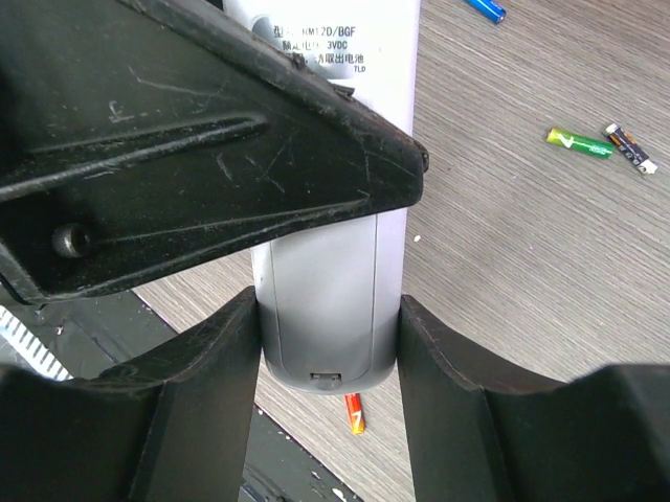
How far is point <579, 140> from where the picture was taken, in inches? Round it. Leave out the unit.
11

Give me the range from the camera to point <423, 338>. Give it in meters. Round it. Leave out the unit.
0.10

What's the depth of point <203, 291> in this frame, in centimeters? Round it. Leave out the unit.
36

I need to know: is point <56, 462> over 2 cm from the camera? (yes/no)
yes

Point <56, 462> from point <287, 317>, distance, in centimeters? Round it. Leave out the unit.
8

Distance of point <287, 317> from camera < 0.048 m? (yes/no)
no

